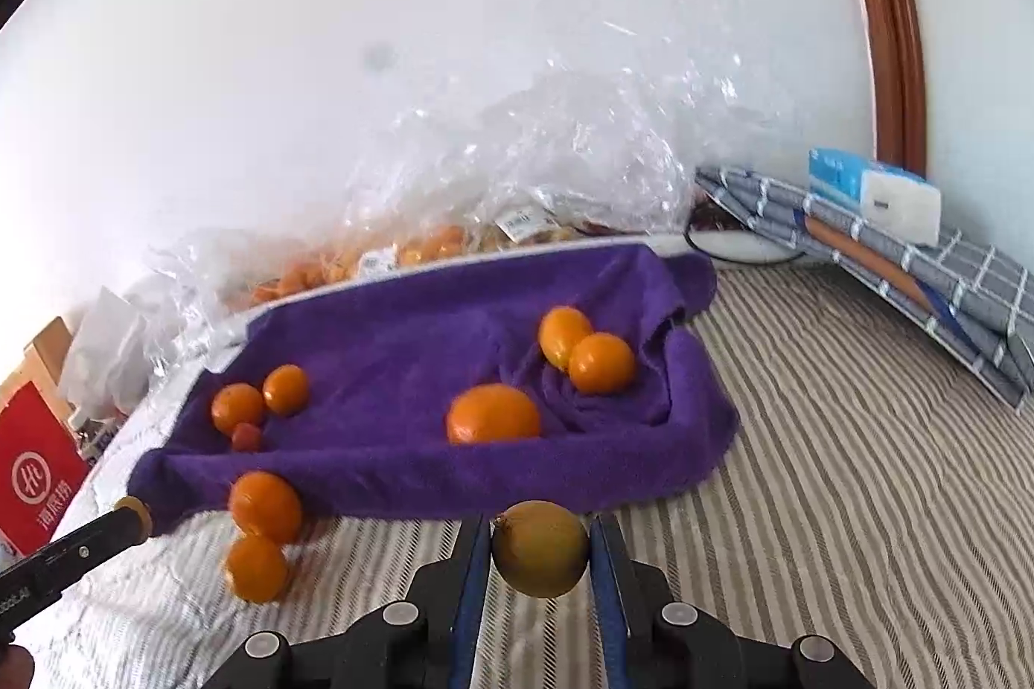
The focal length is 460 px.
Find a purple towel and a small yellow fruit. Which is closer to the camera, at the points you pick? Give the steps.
Purple towel: pixel (388, 352), depth ≈ 32.5 cm
Small yellow fruit: pixel (540, 543), depth ≈ 11.2 cm
Comparison: 11.2 < 32.5
Answer: small yellow fruit
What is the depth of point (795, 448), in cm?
19.8
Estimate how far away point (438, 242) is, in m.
0.422
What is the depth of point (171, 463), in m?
0.221
